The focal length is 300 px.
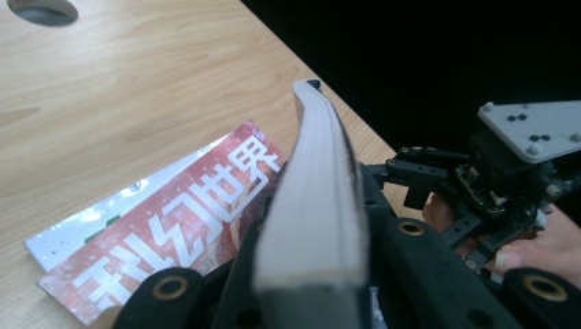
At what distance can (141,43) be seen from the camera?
0.997 feet

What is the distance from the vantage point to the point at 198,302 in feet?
0.198

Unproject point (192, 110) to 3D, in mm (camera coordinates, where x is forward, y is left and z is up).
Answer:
(289, 96, 53)

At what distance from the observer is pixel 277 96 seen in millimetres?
363

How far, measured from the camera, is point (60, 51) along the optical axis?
0.255m

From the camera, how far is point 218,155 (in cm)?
24.5

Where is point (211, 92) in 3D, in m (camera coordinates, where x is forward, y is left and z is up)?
(0.314, 0.084, 0.076)

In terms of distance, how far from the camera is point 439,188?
237 millimetres

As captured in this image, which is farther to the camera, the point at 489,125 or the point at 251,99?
the point at 251,99

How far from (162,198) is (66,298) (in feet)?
0.245

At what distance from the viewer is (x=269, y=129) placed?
325 mm

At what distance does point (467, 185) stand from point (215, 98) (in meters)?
0.245

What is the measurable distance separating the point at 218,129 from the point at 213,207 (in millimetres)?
100

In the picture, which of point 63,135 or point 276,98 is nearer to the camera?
point 63,135

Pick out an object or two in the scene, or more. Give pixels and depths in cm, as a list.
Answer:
- red book (170, 226): 19.6 cm

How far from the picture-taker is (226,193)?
230mm

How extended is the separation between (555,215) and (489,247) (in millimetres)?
79

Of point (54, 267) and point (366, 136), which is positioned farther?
point (366, 136)
